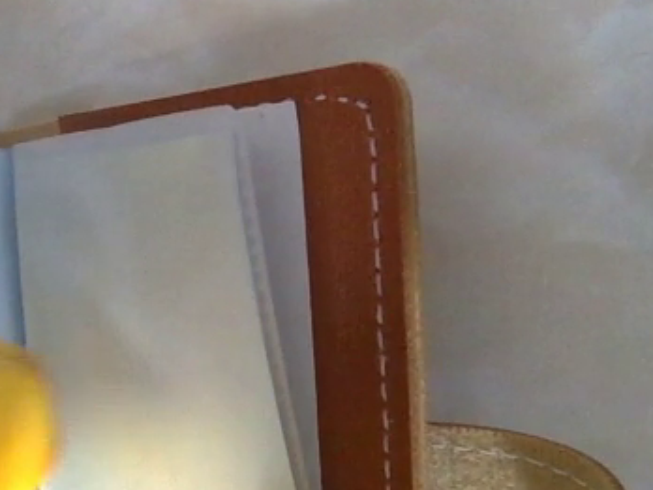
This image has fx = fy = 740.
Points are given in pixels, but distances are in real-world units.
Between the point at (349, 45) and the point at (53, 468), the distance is 0.072 m.
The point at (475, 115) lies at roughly 0.099 m from the camera.
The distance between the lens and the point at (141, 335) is 0.091 m.
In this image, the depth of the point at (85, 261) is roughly 0.095 m.
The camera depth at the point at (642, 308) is 0.093 m.
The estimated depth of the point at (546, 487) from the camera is 0.092 m.
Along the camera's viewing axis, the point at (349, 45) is 0.104 m out.
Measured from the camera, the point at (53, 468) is 0.099 m away.
